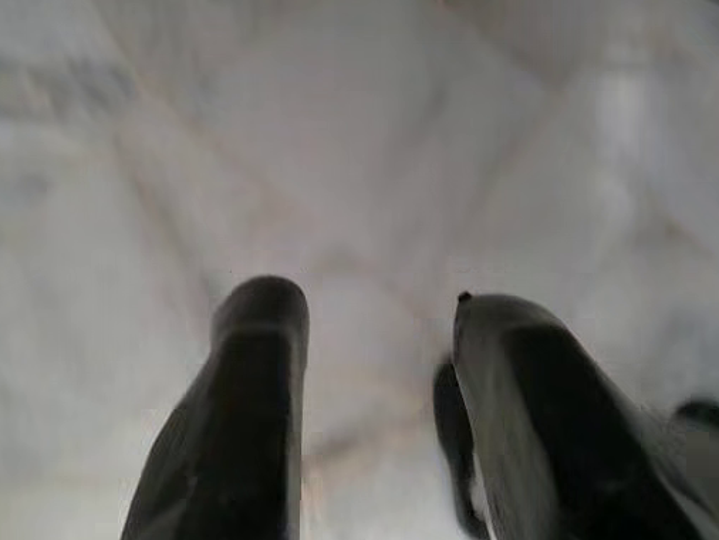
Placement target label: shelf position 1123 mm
Estimate the distance from the camera to the floor at (81, 122).

About 693 mm.

What depth does the camera see the point at (414, 492) at?

About 634 mm.

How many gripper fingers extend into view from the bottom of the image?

Two.

How much distance separates the camera from the point at (642, 246)?

About 645 mm.

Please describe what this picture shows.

The picture shows two dark gripper fingers above a blurry, pale surface with grey and brownish veining, with dark objects partly visible at the lower right.

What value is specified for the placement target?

1123 mm

Could you estimate how far the point at (650, 71) is from the camera?

About 667 mm.

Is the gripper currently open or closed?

The gripper is open.

